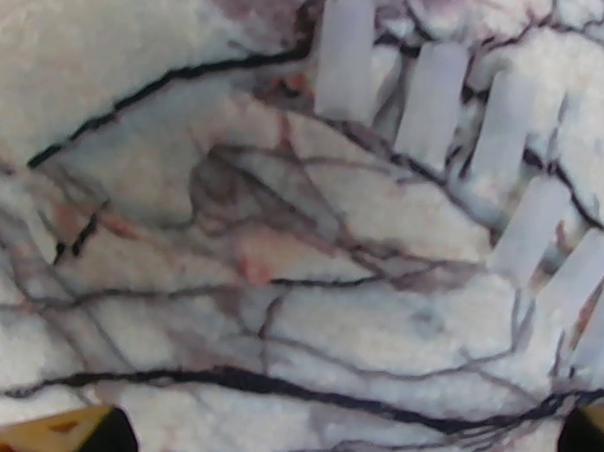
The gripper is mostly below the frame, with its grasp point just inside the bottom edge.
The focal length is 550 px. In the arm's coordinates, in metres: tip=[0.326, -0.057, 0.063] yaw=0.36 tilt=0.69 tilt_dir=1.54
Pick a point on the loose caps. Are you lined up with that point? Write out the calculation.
Loose caps: pixel (527, 229)
Going straight down, the gripper lands at: (258, 367)
Error right in the image ≈ 0.092 m
Error up in the image ≈ 0.040 m
Image right, in the arm's axes = (cos(yaw), sin(yaw)) = (cos(0.36), sin(0.36)) = (0.936, 0.352)
Image up, in the arm's axes = (-sin(yaw), cos(yaw)) = (-0.352, 0.936)
Move = error right × image right + error up × image up = 0.092 × (0.936, 0.352) + 0.040 × (-0.352, 0.936) = (0.072, 0.070) m
Goal = tip + move = (0.326, -0.057) + (0.072, 0.070) = (0.398, 0.013) m
Length of the move = √(0.072² + 0.070²) = 0.100 m
Lined up (within 0.02 m)? 0.100 ≥ 0.02, so no
